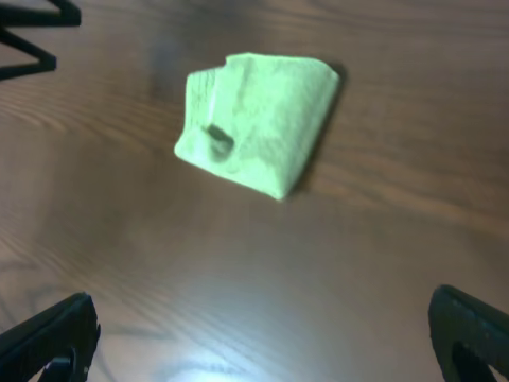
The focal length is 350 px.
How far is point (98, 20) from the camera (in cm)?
55.8
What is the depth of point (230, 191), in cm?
37.6
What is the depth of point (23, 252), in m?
0.450
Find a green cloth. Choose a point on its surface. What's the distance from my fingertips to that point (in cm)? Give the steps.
Where the fingertips would meet: at (253, 315), depth ≈ 9.5 cm
Green cloth: at (259, 100), depth ≈ 35.8 cm
Forward = object depth − fingertip depth = 35.8 − 9.5 = 26.3 cm
Right of the fingertips ≈ 0.5 cm
Down from the fingertips ≈ -12.7 cm
Distance = √(forward² + right² + down²) = √(26.3² + 0.5² + (-12.7)²) = 29.2 cm
